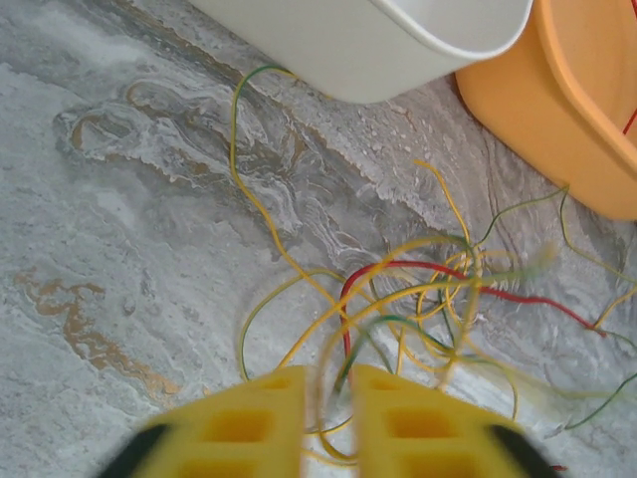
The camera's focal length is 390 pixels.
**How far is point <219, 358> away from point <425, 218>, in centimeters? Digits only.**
13.7

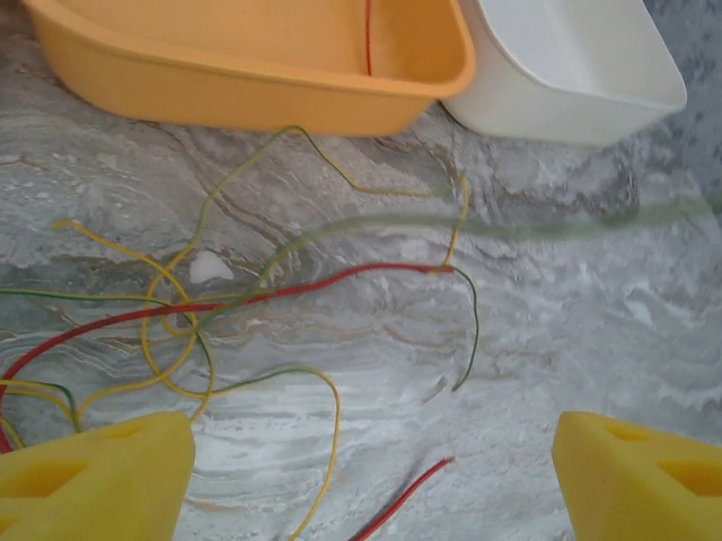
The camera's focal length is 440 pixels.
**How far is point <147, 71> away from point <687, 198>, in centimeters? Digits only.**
56.4

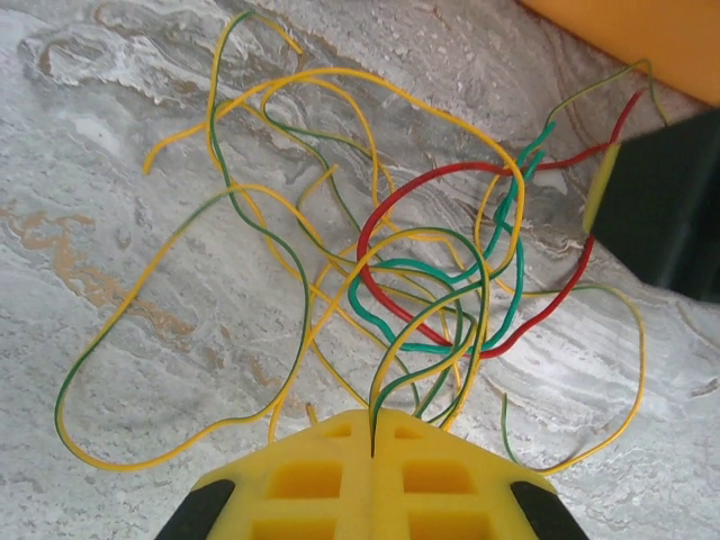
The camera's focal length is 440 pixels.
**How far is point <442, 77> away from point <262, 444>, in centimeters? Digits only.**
17.9

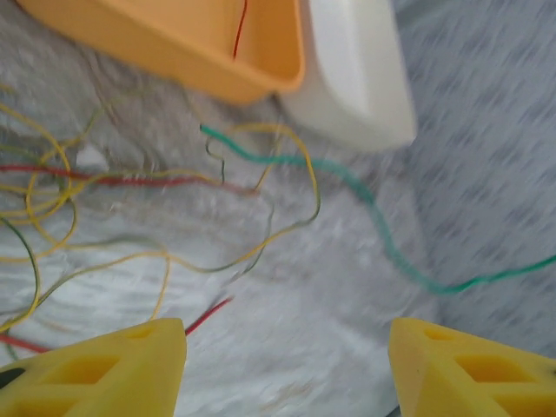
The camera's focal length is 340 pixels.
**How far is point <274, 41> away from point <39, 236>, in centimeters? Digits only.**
28.6

